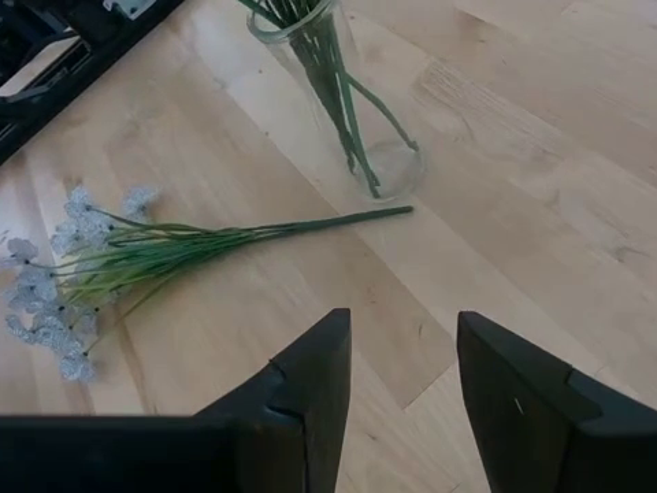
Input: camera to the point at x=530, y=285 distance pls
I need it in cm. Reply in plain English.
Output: About 23.9 cm.
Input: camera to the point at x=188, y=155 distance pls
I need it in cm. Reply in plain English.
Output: About 42.9 cm.
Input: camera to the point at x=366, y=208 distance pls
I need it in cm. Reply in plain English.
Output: About 31.2 cm.
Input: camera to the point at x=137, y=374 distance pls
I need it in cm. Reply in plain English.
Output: About 34.2 cm.
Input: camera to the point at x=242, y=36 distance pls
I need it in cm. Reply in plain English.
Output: About 47.7 cm.
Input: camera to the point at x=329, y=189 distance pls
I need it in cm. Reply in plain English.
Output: About 33.5 cm.
